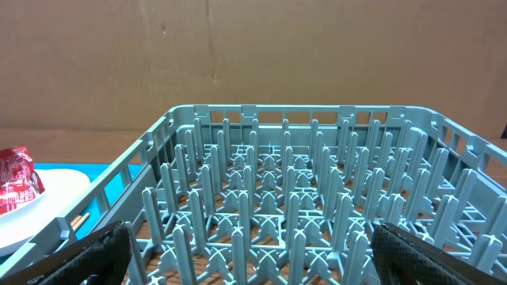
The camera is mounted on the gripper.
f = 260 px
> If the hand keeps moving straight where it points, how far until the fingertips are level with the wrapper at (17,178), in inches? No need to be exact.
About 9 inches.
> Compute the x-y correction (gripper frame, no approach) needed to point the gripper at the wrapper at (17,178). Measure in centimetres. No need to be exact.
34 centimetres left, then 13 centimetres down.
